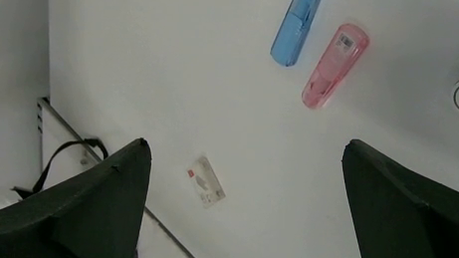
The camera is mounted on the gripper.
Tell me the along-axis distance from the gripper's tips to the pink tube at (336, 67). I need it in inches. About 5.8 in.
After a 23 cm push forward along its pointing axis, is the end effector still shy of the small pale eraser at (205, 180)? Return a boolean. False
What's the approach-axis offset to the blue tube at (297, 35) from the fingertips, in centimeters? About 18.5 cm.
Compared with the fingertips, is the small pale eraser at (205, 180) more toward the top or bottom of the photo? Bottom.
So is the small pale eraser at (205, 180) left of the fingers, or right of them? Left.
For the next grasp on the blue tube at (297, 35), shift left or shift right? Right.
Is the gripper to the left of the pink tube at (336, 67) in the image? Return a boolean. True
